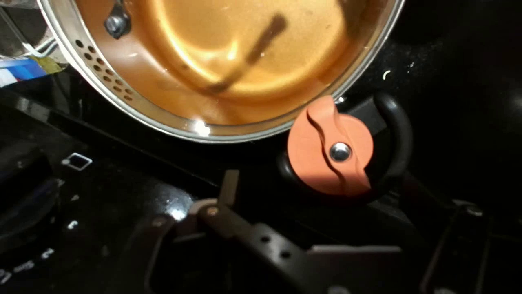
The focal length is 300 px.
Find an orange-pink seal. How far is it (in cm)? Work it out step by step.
Position in the image: (311, 161)
Opposite edges: (294, 122), (370, 183)
Span in pixels = √((370 − 294)² + (183 − 122)²) = 97 px
True span ≈ 6.0 cm
Distance = focal length × true span ÷ span in pixels = 300 × 6.0 ÷ 97 = 18.6 cm
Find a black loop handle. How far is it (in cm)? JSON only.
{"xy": [402, 135], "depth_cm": 17.4}
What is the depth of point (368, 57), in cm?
17.3
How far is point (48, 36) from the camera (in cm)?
39.8
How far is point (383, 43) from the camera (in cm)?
16.6
